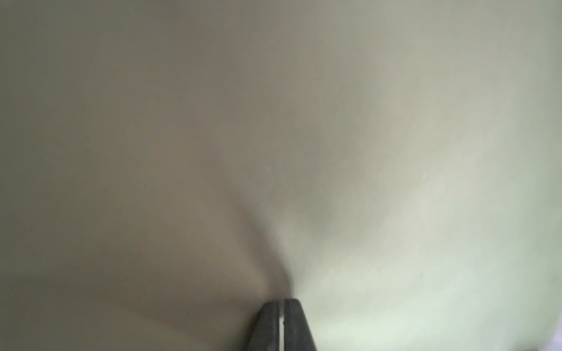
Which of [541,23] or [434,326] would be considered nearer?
[541,23]

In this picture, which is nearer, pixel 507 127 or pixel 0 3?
pixel 0 3

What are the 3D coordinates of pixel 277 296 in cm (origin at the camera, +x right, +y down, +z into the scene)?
(-0.1, 3.8, 9.1)

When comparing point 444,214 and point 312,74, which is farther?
point 444,214

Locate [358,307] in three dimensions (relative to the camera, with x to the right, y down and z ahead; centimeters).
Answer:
(3.2, 5.1, 11.4)

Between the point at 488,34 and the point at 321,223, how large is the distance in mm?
86

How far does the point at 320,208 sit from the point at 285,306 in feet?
0.109

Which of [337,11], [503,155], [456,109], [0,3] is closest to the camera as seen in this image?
[0,3]

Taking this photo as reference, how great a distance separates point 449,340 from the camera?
0.145 m

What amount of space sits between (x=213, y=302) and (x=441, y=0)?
111mm

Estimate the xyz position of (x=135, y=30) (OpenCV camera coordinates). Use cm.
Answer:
(-3.0, -2.8, 5.3)

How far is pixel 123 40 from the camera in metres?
0.053

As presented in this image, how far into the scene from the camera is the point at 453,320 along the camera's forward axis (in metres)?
0.141

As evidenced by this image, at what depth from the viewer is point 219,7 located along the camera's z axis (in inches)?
2.33

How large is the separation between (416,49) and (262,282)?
0.085m

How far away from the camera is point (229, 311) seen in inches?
3.24

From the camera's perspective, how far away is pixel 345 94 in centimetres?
8.1

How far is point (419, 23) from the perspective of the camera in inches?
3.25

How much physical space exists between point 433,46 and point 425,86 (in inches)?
0.46

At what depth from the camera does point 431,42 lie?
86mm

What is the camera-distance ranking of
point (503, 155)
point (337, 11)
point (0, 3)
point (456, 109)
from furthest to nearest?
point (503, 155) → point (456, 109) → point (337, 11) → point (0, 3)

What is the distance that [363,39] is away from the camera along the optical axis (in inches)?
3.04

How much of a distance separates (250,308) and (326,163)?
1.96 inches
